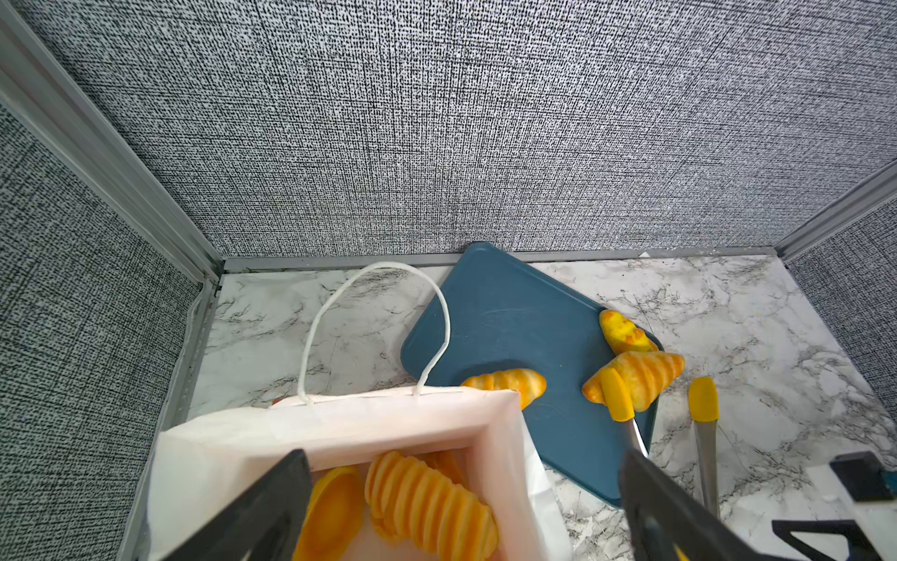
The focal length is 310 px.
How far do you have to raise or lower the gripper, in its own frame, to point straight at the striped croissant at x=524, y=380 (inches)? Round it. down by 8 inches
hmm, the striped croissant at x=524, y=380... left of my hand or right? right
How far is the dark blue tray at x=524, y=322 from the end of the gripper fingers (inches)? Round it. 17 inches
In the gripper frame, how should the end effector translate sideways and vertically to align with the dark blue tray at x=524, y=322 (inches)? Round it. right by 4 inches; down by 8 inches
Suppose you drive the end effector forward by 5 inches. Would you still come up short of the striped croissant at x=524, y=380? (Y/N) Y
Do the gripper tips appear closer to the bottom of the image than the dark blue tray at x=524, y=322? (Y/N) Y
